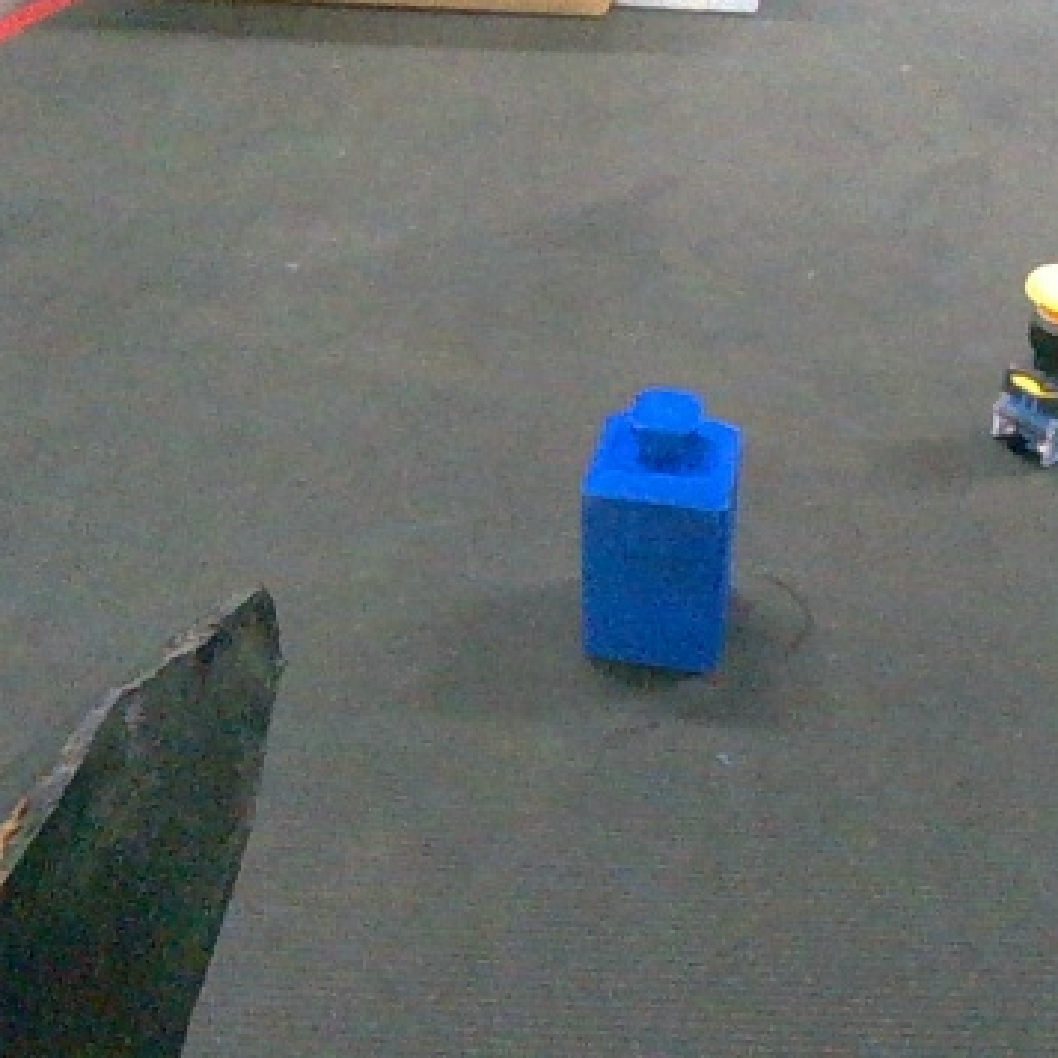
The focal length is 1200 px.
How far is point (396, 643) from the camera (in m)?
0.408
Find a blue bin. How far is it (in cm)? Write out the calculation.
Location: (661, 479)
Opposite edges: (583, 523), (731, 534)
Size in pixels = √((731 − 583)² + (534 − 523)²) = 148 px
Physical size ≈ 4.6 cm
Distance from the camera = focal length × physical size / size in pixels = 1200 × 4.6 / 148 = 37.3 cm
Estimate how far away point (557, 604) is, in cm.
42.6
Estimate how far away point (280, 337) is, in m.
0.591
